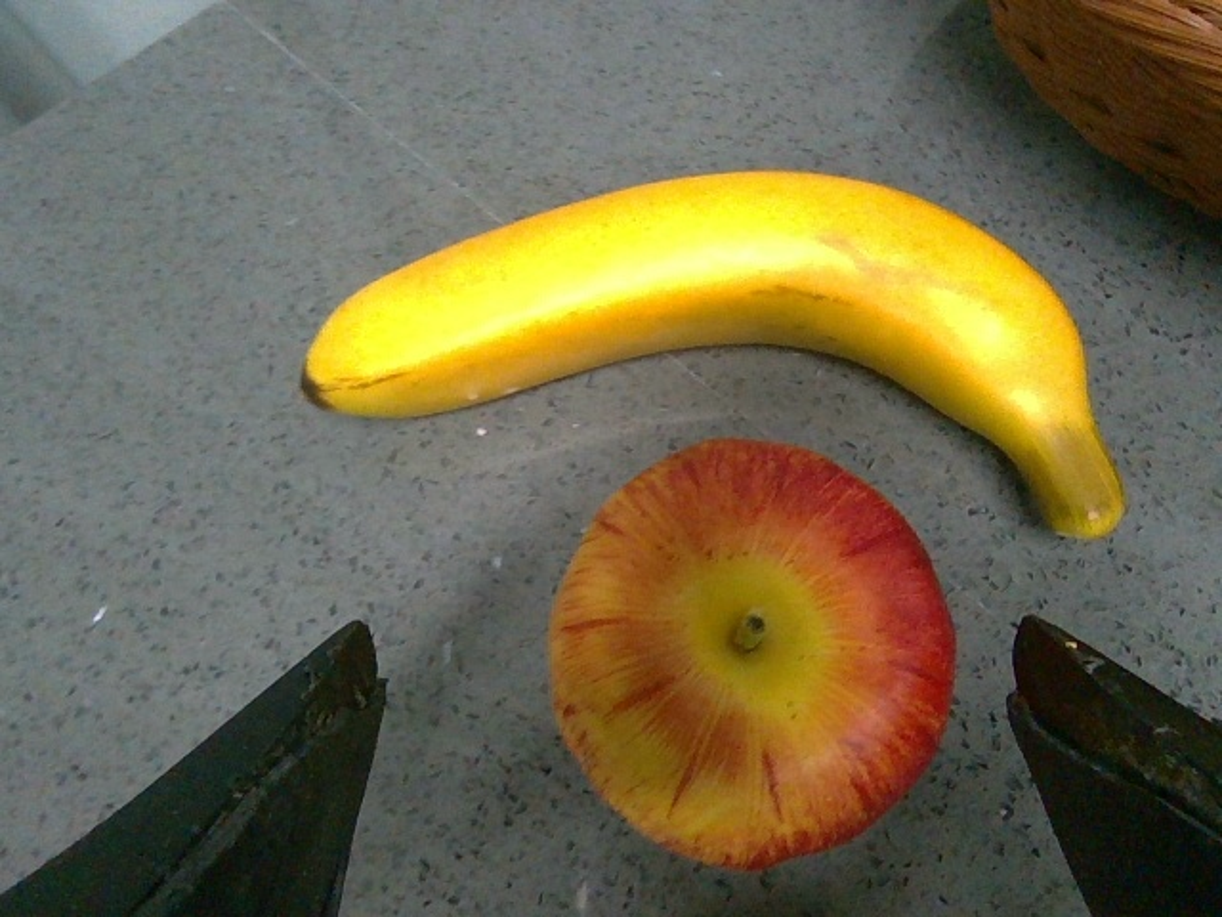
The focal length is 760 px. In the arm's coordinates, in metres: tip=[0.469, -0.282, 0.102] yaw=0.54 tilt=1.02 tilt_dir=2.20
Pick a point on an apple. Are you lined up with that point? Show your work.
Apple: pixel (753, 631)
Going straight down, the gripper lands at: (679, 647)
Gap right in the image ≈ 0.011 m
Gap up in the image ≈ 0.003 m
Image right, in the arm's axes = (cos(yaw), sin(yaw)) = (cos(0.54), sin(0.54)) = (0.858, 0.514)
Image up, in the arm's axes = (-sin(yaw), cos(yaw)) = (-0.514, 0.858)
Move = gap right × image right + gap up × image up = 0.011 × (0.858, 0.514) + 0.003 × (-0.514, 0.858) = (0.008, 0.008) m
Goal = tip + move = (0.469, -0.282) + (0.008, 0.008) = (0.477, -0.274) m
Distance to move = √(0.008² + 0.008²) = 0.011 m
Lined up (within 0.02 m)? 0.011 < 0.02, so yes
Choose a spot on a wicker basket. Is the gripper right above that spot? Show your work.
Wicker basket: pixel (1127, 67)
Going straight down, the gripper lands at: (679, 647)
Gap right in the image ≈ 0.102 m
Gap up in the image ≈ 0.128 m
Image right, in the arm's axes = (cos(yaw), sin(yaw)) = (cos(0.54), sin(0.54)) = (0.858, 0.514)
Image up, in the arm's axes = (-sin(yaw), cos(yaw)) = (-0.514, 0.858)
Move = gap right × image right + gap up × image up = 0.102 × (0.858, 0.514) + 0.128 × (-0.514, 0.858) = (0.022, 0.162) m
Goal = tip + move = (0.469, -0.282) + (0.022, 0.162) = (0.491, -0.120) m
Distance to move = √(0.022² + 0.162²) = 0.163 m
Lined up (within 0.02 m)? 0.163 ≥ 0.02, so no
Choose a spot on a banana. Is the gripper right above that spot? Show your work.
Banana: pixel (850, 268)
Going straight down, the gripper lands at: (679, 647)
Gap right in the image ≈ 0.040 m
Gap up in the image ≈ 0.090 m
Image right, in the arm's axes = (cos(yaw), sin(yaw)) = (cos(0.54), sin(0.54)) = (0.858, 0.514)
Image up, in the arm's axes = (-sin(yaw), cos(yaw)) = (-0.514, 0.858)
Move = gap right × image right + gap up × image up = 0.040 × (0.858, 0.514) + 0.090 × (-0.514, 0.858) = (-0.012, 0.098) m
Goal = tip + move = (0.469, -0.282) + (-0.012, 0.098) = (0.457, -0.184) m
Distance to move = √((-0.012)² + 0.098²) = 0.099 m
Lined up (within 0.02 m)? 0.099 ≥ 0.02, so no
